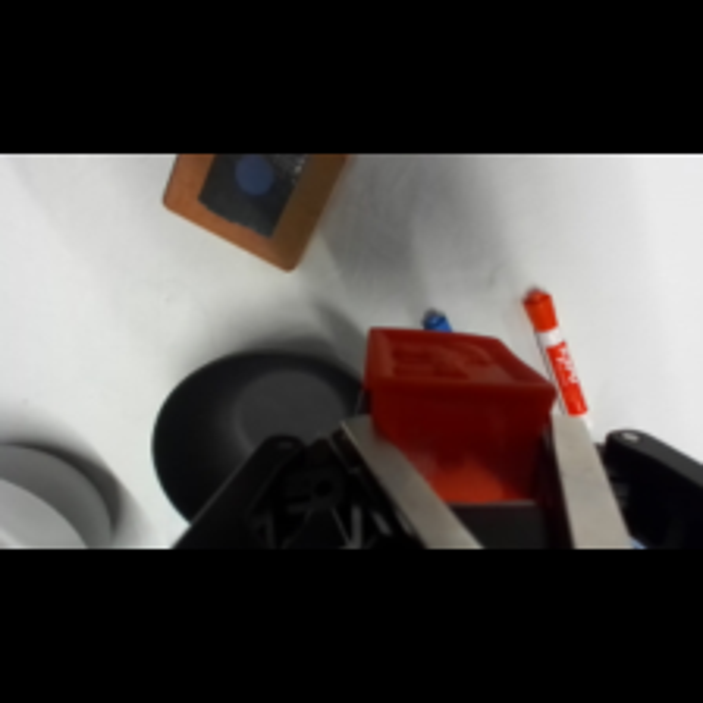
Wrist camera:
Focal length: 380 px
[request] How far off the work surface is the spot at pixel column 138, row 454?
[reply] 0.0 centimetres
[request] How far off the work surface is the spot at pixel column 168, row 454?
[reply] 5.3 centimetres
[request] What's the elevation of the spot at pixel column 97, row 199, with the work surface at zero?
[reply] 0.0 centimetres
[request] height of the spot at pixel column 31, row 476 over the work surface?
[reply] 5.0 centimetres
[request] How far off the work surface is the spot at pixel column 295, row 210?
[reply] 3.6 centimetres
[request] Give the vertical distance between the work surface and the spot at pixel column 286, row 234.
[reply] 3.6 centimetres
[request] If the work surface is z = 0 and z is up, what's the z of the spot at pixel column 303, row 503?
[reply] 19.7 centimetres
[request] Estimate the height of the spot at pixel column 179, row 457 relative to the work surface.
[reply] 4.5 centimetres
